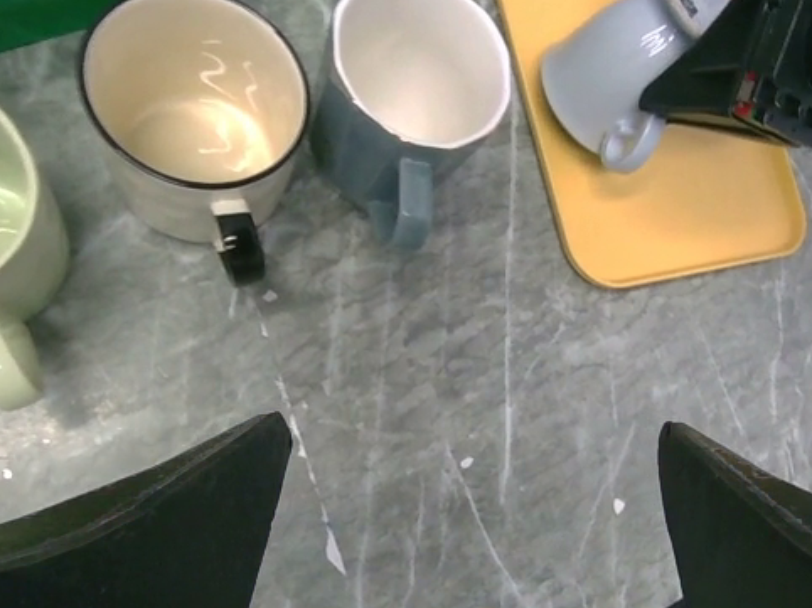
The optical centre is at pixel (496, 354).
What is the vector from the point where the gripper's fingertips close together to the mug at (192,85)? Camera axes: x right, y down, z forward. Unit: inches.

-5.8, -6.0, 7.1

